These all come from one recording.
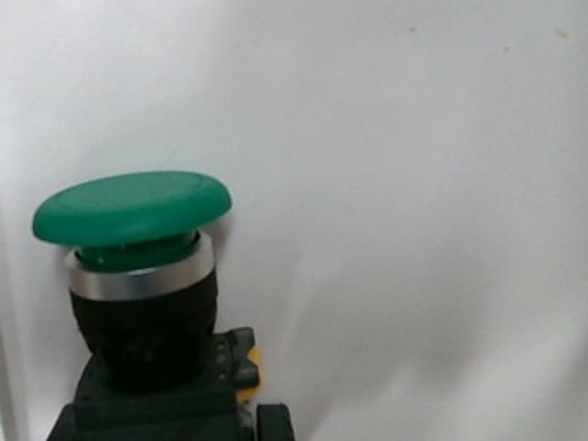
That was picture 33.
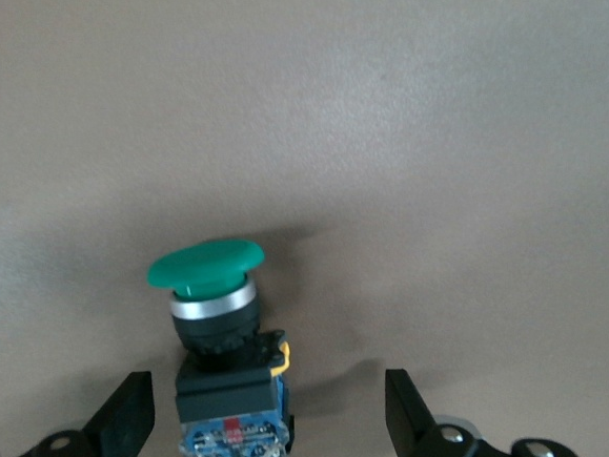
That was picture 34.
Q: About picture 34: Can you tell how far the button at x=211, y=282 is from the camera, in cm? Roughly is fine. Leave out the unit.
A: 13
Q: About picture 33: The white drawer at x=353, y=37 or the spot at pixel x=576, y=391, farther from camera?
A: spot at pixel x=576, y=391
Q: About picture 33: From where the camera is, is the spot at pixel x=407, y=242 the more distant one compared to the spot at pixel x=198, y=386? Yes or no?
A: yes
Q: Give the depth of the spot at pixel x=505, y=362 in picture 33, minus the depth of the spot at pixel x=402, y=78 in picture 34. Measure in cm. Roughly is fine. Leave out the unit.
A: 9
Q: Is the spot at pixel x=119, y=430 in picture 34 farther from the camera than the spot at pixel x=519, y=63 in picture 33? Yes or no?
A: no
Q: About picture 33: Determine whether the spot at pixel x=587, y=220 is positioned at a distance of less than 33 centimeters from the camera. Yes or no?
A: yes
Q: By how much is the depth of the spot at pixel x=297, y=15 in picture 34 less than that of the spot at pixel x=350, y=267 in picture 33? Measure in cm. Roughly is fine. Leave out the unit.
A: 7
